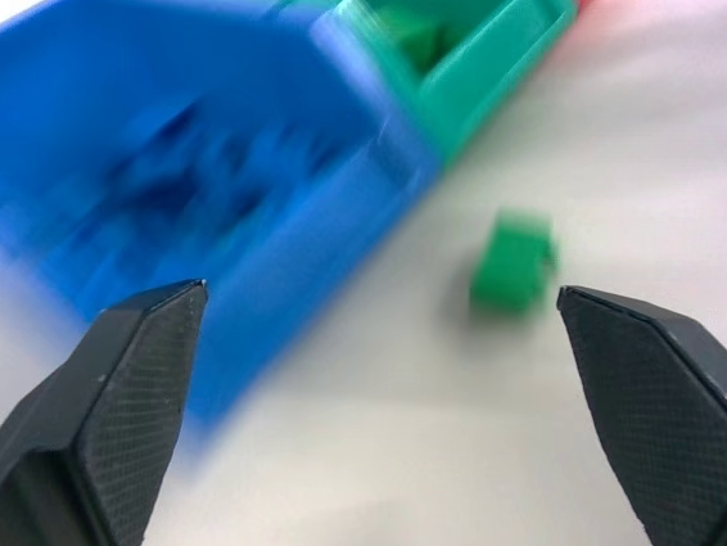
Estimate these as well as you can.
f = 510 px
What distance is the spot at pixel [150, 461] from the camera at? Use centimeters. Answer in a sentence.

The spot at pixel [150, 461] sits 7.1 centimeters from the camera.

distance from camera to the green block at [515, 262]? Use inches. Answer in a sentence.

Looking through the camera, the green block at [515, 262] is about 6.7 inches away.

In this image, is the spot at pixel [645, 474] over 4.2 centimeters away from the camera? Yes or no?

Yes.

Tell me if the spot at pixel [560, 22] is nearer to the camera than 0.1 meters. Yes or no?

No.

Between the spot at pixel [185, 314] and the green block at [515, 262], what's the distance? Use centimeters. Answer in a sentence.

The direct distance between the spot at pixel [185, 314] and the green block at [515, 262] works out to 11.6 centimeters.

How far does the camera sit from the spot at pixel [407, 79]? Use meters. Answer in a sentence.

The depth of the spot at pixel [407, 79] is 0.172 meters.

